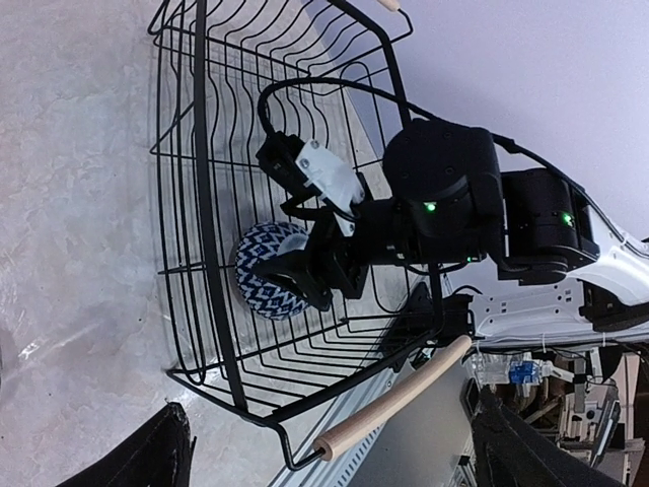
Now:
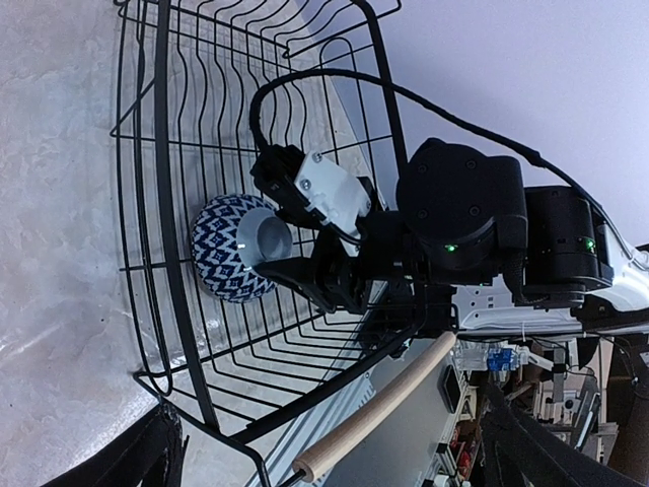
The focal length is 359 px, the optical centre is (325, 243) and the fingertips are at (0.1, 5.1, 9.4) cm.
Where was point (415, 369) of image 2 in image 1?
[430, 368]
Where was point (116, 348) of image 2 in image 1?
[151, 346]
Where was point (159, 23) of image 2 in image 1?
[196, 53]
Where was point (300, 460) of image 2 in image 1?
[321, 438]
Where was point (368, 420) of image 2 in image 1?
[384, 408]
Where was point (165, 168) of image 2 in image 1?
[206, 184]
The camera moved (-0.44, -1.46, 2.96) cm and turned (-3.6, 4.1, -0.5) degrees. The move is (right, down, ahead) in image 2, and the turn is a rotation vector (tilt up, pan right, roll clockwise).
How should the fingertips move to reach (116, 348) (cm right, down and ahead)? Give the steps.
Match in image 1: (151, 346)
Lens distortion: too large to triangulate
Depth by eye: about 27.4 cm
Right of the camera: about -18.7 cm
Down from the camera: about 9.4 cm
From the fingertips = (right, down, depth) - fingertips = (-18.7, 9.4, 27.4) - (0.1, 5.1, 9.4) = (-18.8, 4.3, 18.0) cm
Between the fingers? no
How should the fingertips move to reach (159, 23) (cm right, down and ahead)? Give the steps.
Match in image 1: (196, 53)
Lens distortion: too large to triangulate
Depth by eye: about 17.5 cm
Right of the camera: about -10.2 cm
Down from the camera: about -13.5 cm
From the fingertips = (right, down, depth) - fingertips = (-10.2, -13.5, 17.5) - (0.1, 5.1, 9.4) = (-10.3, -18.6, 8.1) cm
Between the fingers? no
